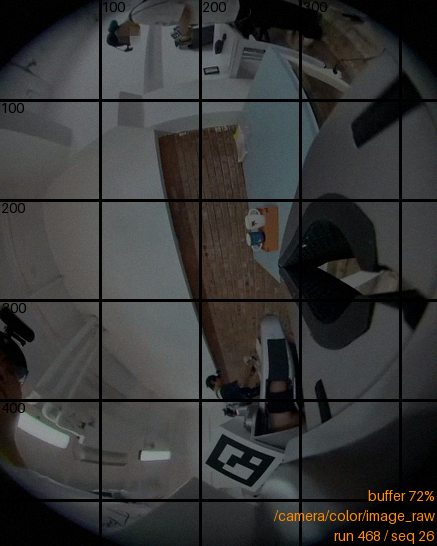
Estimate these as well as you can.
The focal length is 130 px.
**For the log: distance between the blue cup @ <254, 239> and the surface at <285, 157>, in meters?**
0.41

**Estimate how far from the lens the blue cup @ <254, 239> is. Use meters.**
0.67

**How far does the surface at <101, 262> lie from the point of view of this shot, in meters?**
0.99

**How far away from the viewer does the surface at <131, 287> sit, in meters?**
1.10

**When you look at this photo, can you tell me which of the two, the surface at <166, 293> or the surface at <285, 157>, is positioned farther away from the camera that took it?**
surface at <166, 293>

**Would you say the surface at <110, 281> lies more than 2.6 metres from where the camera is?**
no

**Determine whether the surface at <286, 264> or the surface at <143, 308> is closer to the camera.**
surface at <286, 264>

